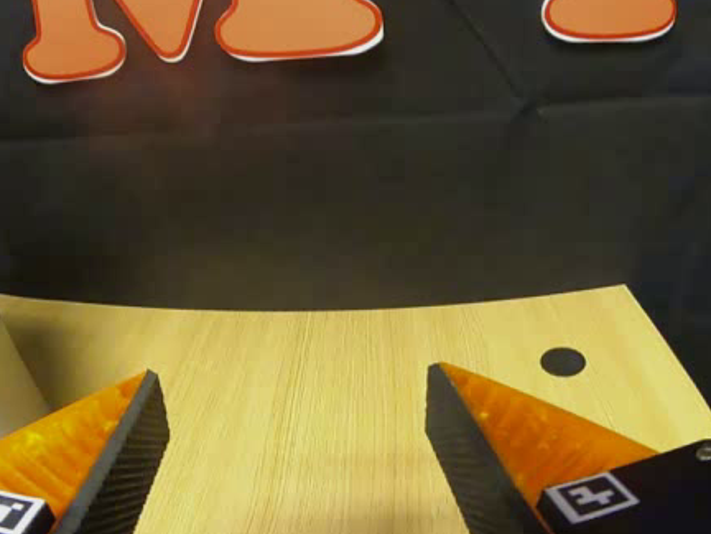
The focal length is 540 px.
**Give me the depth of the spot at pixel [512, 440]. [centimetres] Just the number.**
11.4

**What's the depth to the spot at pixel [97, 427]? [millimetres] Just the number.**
114

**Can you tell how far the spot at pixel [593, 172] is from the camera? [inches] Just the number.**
22.7

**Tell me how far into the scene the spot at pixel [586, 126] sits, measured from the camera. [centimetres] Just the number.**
53.1

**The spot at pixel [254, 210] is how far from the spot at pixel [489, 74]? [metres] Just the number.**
0.307

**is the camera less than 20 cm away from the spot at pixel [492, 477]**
Yes

